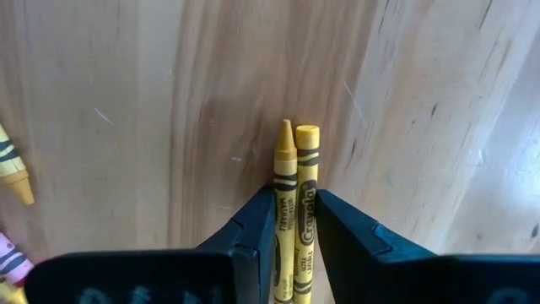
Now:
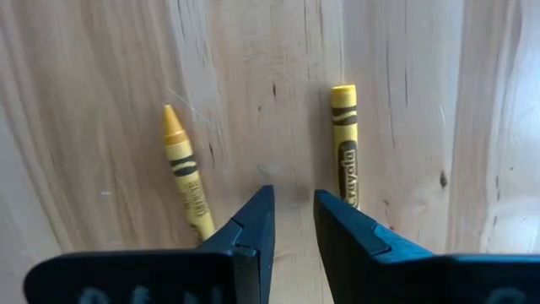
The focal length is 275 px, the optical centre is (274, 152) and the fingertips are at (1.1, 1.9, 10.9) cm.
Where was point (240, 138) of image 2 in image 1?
[384, 143]
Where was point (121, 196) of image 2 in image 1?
[250, 163]
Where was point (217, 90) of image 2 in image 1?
[385, 93]
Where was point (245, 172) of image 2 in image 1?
[373, 174]
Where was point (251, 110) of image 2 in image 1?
[405, 121]
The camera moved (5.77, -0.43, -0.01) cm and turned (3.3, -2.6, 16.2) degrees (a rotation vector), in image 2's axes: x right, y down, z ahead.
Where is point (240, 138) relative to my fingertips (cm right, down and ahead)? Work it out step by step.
Match in image 1: (384, 143)
Lens distortion: small
With the camera's turn undone = (384, 143) rotated by (-3.3, 2.6, -16.2) degrees = (393, 126)
Disparity in x = 393 - 240 = 153 px
Pixels from centre = 393 - 274 = 119 px
Depth = (focal length * move right - pixels from centre * move ahead) / disparity = (275 * 5.77 - 119 * (-0.01)) / 153 = (1586.75 - (-1.19)) / 153 = 1587.94 / 153 = 10.4 cm
Right of the camera = (x - centre x) * depth / focal length = (240 - 274) * 10.4 / 275 = -1.3 cm
Down from the camera = (y - centre y) * depth / focal length = (138 - 152) * 10.4 / 275 = -0.5 cm
From the fingertips = (right, down, depth) - fingertips = (-1.3, -0.5, 10.4) - (1.1, 1.9, 10.9) = (-2.4, -2.4, -0.5) cm
Between the fingers? no
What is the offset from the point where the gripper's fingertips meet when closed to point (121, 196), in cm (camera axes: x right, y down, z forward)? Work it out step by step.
Match in image 1: (250, 163)
Lens distortion: small
With the camera's turn undone = (250, 163) rotated by (-3.3, 2.6, -16.2) degrees = (269, 183)
Disparity in x = 269 - 121 = 148 px
Pixels from centre = 269 - 274 = -5 px
Depth = (focal length * move right - pixels from centre * move ahead) / disparity = (275 * 5.77 - (-5) * (-0.01)) / 148 = (1586.75 - 0.05) / 148 = 1586.7 / 148 = 10.7 cm
Right of the camera = (x - centre x) * depth / focal length = (121 - 274) * 10.7 / 275 = -6.0 cm
Down from the camera = (y - centre y) * depth / focal length = (196 - 152) * 10.7 / 275 = 1.7 cm
From the fingertips = (right, down, depth) - fingertips = (-6.0, 1.7, 10.7) - (1.1, 1.9, 10.9) = (-7.1, -0.2, -0.2) cm
Between the fingers? no
